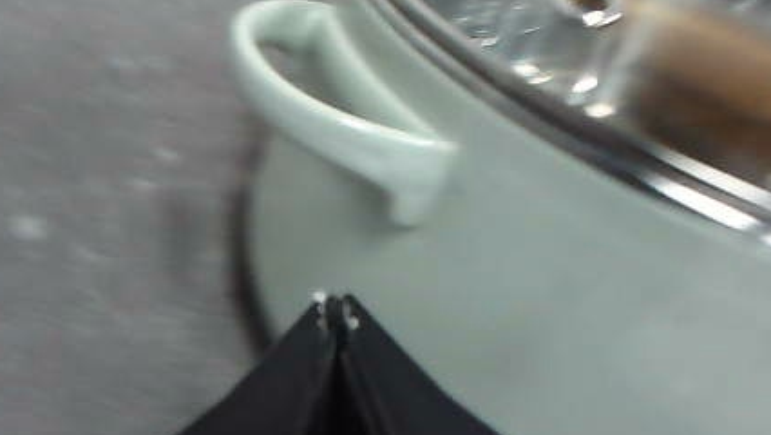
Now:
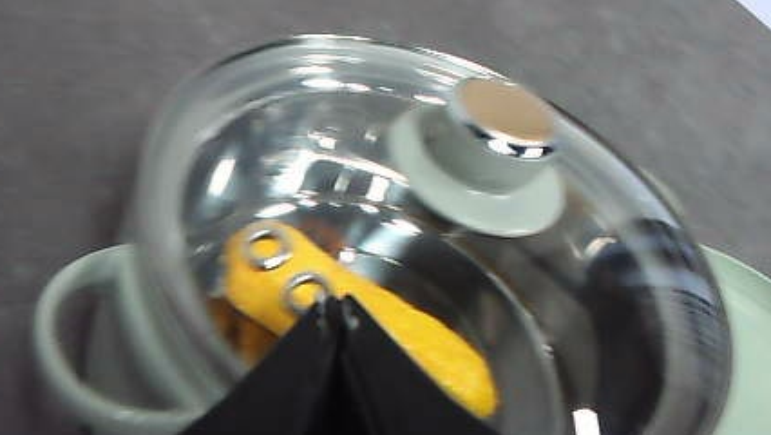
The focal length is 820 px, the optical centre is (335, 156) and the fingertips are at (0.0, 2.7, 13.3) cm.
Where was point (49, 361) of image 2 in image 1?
[256, 70]
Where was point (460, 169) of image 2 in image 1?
out of view
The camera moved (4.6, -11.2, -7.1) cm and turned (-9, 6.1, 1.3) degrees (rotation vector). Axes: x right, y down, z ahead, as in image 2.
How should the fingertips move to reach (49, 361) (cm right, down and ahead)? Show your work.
Match in image 1: (256, 70)
Lens distortion: small
With the camera's turn undone = (256, 70) rotated by (9, -6.1, -1.3) degrees = (159, -63)
Shift in y = -63 - 361 = -424 px
Pixels from centre = -63 - 156 = -219 px
Depth = (focal length · move down - pixels from centre · move ahead) / shift = (820 · (-11.2) - (-219) · (-7.1)) / (-424) = (-9184 - 1554.9) / (-424) = -10738.9 / (-424) = 25.3 cm
Right of the camera = (x - centre x) · depth / focal length = (49 - 335) · 25.3 / 820 = -8.8 cm
Down from the camera = (y - centre y) · depth / focal length = (361 - 156) · 25.3 / 820 = 6.3 cm
Offset = (right, down, depth) - fingertips = (-8.8, 6.3, 25.3) - (0.0, 2.7, 13.3) = (-8.8, 3.6, 12.0) cm
Is that point where the fingertips would close? no
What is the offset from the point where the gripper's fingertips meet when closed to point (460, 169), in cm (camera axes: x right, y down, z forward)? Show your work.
Match in image 1: out of view, so can't triangulate
Depth by eye ≈ 28.7 cm
Right of the camera = (x - centre x) · depth / focal length = (460 - 335) · 28.7 / 820 = 4.4 cm
Down from the camera = (y - centre y) · depth / focal length = (169 - 156) · 28.7 / 820 = 0.5 cm
Offset = (right, down, depth) - fingertips = (4.4, 0.5, 28.7) - (0.0, 2.7, 13.3) = (4.4, -2.2, 15.4) cm
Is that point where the fingertips would close? no
